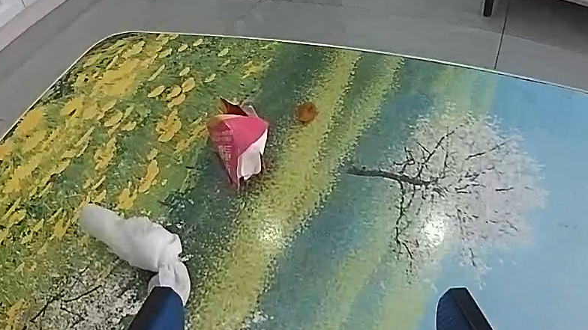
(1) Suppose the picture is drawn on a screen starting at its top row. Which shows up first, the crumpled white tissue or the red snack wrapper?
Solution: the red snack wrapper
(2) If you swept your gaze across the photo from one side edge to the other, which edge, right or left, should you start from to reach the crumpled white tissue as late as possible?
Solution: right
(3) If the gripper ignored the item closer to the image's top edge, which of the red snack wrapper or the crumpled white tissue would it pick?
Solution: the crumpled white tissue
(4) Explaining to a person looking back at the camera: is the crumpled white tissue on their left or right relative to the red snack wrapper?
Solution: right
